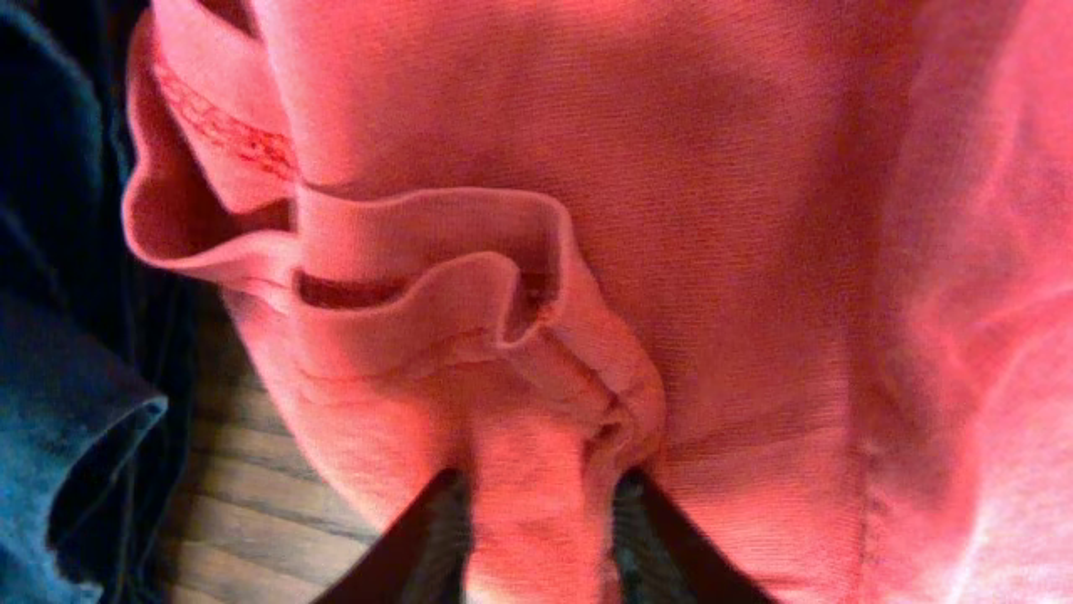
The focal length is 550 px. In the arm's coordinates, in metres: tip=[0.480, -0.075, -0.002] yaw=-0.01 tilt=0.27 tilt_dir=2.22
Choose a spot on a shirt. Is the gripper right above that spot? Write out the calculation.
Shirt: at (704, 218)
Spot straight below the gripper: (536, 494)
Error right in the image ≈ 0.025 m
Error up in the image ≈ 0.048 m
Image right, in the arm's axes = (cos(yaw), sin(yaw)) = (cos(-0.01), sin(-0.01)) = (1.000, -0.010)
Image up, in the arm's axes = (-sin(yaw), cos(yaw)) = (0.010, 1.000)
Move = error right × image right + error up × image up = 0.025 × (1.000, -0.010) + 0.048 × (0.010, 1.000) = (0.025, 0.048) m
Target = tip + move = (0.480, -0.075) + (0.025, 0.048) = (0.505, -0.027) m
Distance to move = √(0.025² + 0.048²) = 0.054 m
Lined up (within 0.02 m)? 0.054 ≥ 0.02, so no
